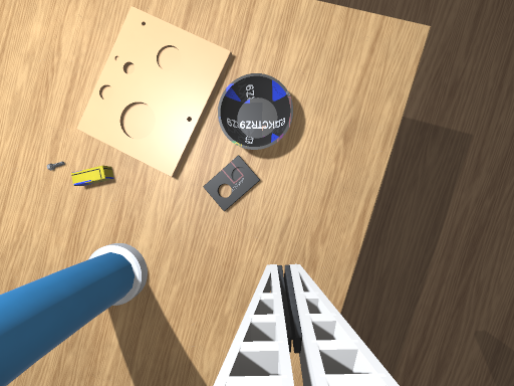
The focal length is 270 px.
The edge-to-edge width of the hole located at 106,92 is 0.022 meters.
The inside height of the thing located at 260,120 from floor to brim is 0.032 meters.
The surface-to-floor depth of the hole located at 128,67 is 0.008 meters.
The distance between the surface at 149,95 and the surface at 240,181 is 0.183 meters.
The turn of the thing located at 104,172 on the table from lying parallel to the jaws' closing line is 11 deg.
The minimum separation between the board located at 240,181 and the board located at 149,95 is 0.046 meters.
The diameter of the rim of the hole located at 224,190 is 0.021 meters.
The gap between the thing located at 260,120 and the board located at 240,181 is 0.021 meters.
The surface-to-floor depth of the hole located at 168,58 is 0.005 meters.
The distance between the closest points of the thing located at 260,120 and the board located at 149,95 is 0.031 meters.
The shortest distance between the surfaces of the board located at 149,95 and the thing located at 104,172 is 0.029 meters.
